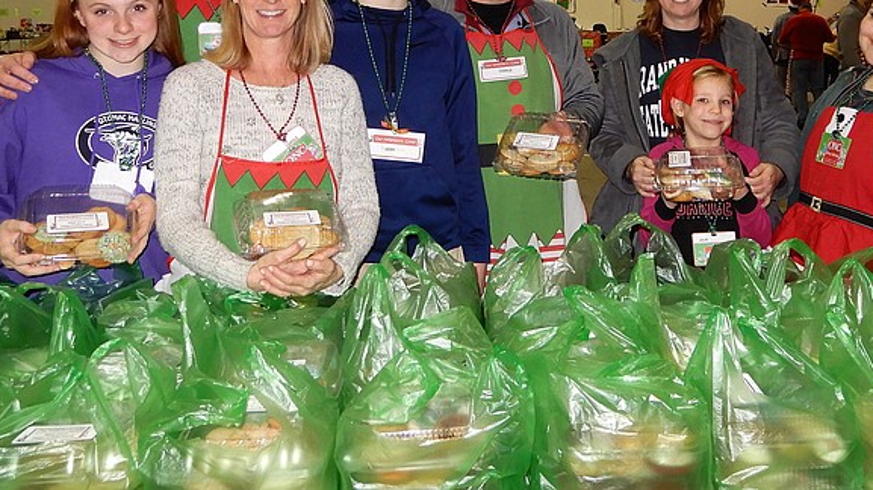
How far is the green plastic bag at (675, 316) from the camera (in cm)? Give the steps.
Edge pixels: (645, 251), (682, 370)
True span ≈ 20.1 cm
Apparent span = √((682 - 645)² + (370 - 251)²) = 125 px
Focal length ≈ 880 px
Distance = focal length · true span / apparent span = 880 · 20.1 / 125 = 141.5 cm
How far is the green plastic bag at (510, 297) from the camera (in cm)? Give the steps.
Edge pixels: (532, 246), (492, 338)
True span ≈ 18.6 cm
Apparent span = √((532 - 492)² + (338 - 246)²) = 100 px
Distance = focal length · true span / apparent span = 880 · 18.6 / 100 = 163.7 cm
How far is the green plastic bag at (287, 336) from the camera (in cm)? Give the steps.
Edge pixels: (230, 326), (338, 392)
True span ≈ 19.7 cm
Apparent span = √((338 - 230)² + (392 - 326)²) = 127 px
Distance = focal length · true span / apparent span = 880 · 19.7 / 127 = 136.5 cm
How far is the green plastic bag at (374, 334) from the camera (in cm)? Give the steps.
Edge pixels: (365, 266), (351, 399)
True span ≈ 20.0 cm
Apparent span = √((365 - 351)² + (399 - 266)²) = 134 px
Distance = focal length · true span / apparent span = 880 · 20.0 / 134 = 131.3 cm
